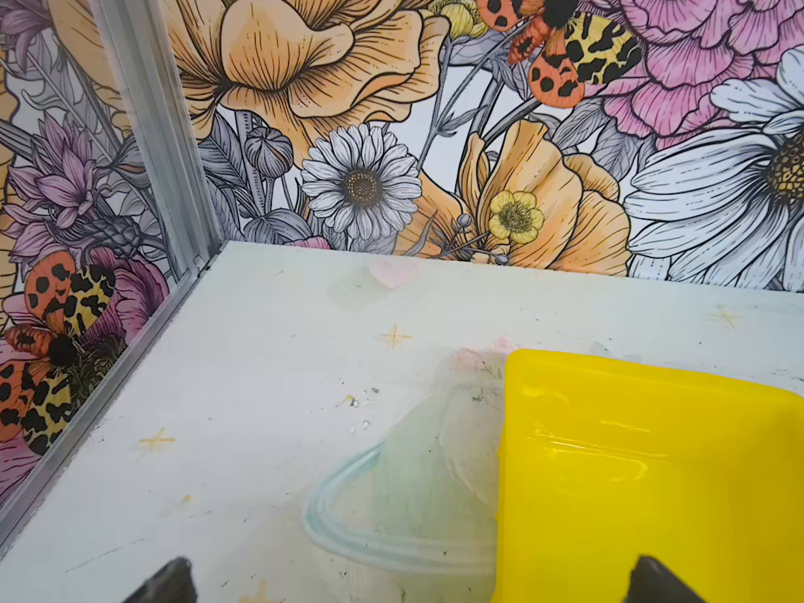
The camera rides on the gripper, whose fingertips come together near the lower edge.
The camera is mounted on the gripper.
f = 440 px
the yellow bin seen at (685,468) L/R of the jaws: right
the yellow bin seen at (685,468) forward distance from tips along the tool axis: 17 centimetres
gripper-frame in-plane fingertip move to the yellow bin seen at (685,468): right 19 centimetres; down 12 centimetres
